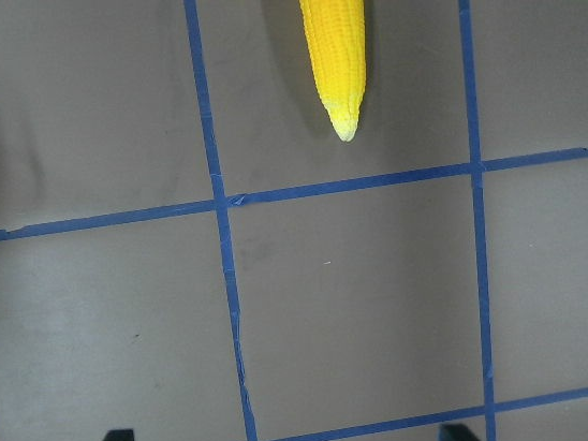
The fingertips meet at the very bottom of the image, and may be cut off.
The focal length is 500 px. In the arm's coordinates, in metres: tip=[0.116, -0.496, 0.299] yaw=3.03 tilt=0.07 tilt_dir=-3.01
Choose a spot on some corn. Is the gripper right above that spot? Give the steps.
Corn: pixel (334, 21)
Going straight down, the gripper lands at: (240, 293)
Gap right in the image: about 0.077 m
Gap up in the image: about 0.221 m
Image right, in the arm's axes = (cos(yaw), sin(yaw)) = (cos(3.03), sin(3.03)) = (-0.994, 0.111)
Image up, in the arm's axes = (-sin(yaw), cos(yaw)) = (-0.111, -0.994)
Move = gap right * image right + gap up * image up = 0.077 * (-0.994, 0.111) + 0.221 * (-0.111, -0.994) = (-0.101, -0.211) m
New position = tip + move = (0.116, -0.496) + (-0.101, -0.211) = (0.015, -0.707) m
Distance to move = sqrt((-0.101)^2 + (-0.211)^2) = 0.234 m
Lined up (within 0.02 m)? 0.234 >= 0.02, so no
